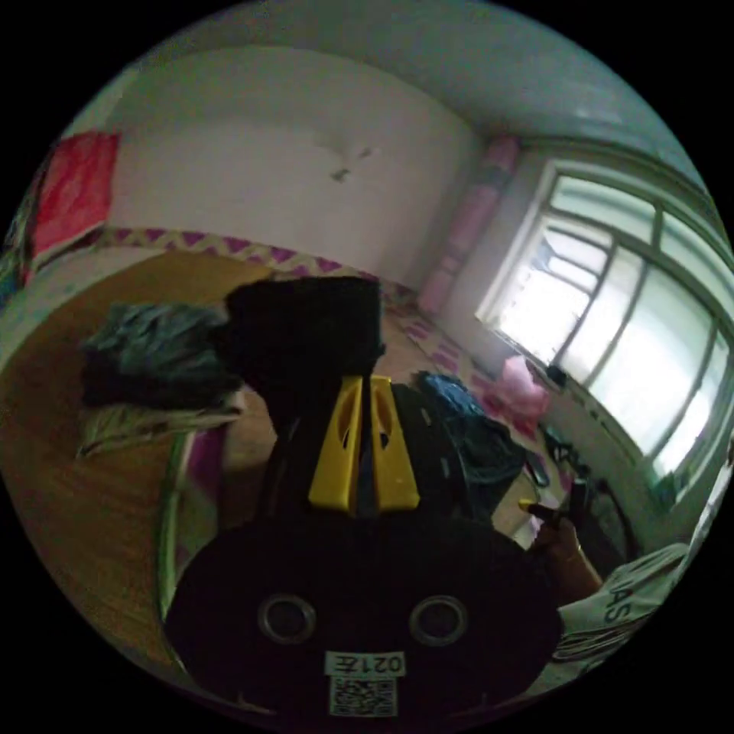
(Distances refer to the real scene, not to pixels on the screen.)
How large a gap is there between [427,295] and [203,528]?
2.314 meters

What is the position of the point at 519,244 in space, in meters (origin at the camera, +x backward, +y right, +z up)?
(-1.447, 1.311, 1.138)

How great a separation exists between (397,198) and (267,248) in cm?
127.9

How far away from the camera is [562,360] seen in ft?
4.137

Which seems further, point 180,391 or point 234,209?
point 234,209

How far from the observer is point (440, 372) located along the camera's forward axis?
121.1cm

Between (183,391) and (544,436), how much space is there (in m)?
1.694

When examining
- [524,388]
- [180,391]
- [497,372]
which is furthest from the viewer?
[497,372]

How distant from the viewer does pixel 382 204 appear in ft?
5.405

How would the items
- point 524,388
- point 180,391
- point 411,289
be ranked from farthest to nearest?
point 411,289 > point 524,388 > point 180,391

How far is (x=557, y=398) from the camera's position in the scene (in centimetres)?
113.2

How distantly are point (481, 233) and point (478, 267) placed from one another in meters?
0.371

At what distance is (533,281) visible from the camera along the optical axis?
1.516 metres

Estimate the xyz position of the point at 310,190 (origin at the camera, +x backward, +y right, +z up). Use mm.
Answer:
(-1388, -519, 1525)

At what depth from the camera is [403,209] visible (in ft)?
5.642

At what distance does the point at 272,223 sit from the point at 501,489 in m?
2.271

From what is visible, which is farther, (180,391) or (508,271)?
(508,271)

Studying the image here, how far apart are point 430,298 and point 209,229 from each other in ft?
7.175

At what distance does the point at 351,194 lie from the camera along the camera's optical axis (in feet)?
4.960

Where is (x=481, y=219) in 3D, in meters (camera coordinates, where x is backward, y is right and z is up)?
(-1.615, 1.057, 1.481)

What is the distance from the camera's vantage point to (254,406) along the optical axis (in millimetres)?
529

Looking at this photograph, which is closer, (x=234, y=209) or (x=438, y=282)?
(x=234, y=209)

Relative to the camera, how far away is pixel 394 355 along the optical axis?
1.155m
